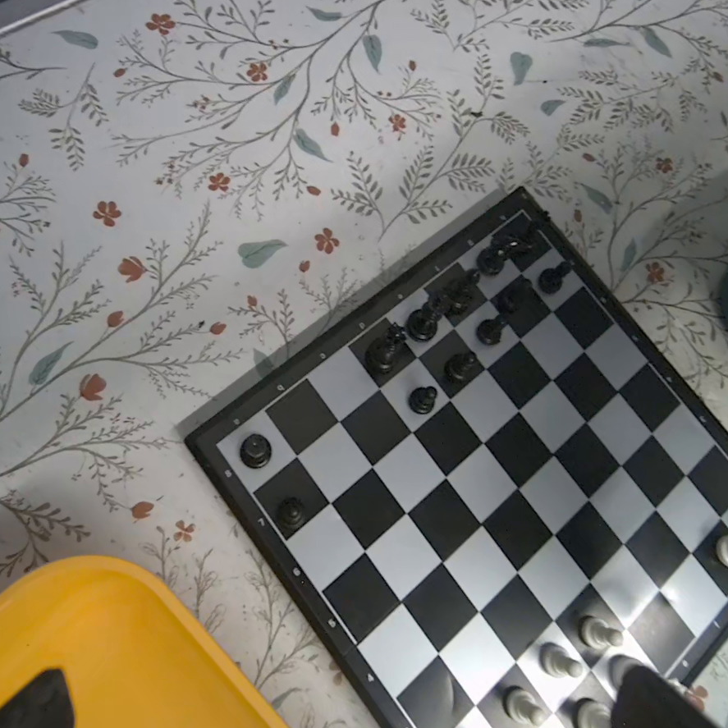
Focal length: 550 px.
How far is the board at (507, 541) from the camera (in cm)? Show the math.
Real span ≈ 27.9 cm
Opposite edges: (342, 667), (697, 398)
Span in the image = sqrt((697 - 342)^2 + (667 - 398)^2) = 445 px
Depth = focal length * real span / span in the image = 550 * 27.9 / 445 = 34.5 cm
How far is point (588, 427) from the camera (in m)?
0.351
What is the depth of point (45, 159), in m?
0.360
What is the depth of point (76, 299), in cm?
34.0
